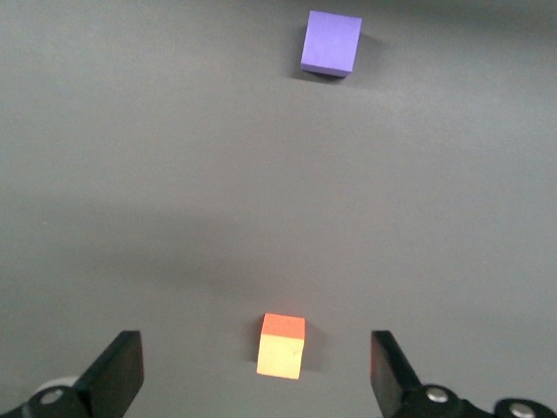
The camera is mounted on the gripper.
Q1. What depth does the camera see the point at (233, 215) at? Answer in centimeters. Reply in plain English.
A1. The distance between the lens and the point at (233, 215) is 56.1 cm.

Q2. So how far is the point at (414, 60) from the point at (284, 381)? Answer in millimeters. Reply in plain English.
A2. The point at (414, 60) and the point at (284, 381) are 504 mm apart.

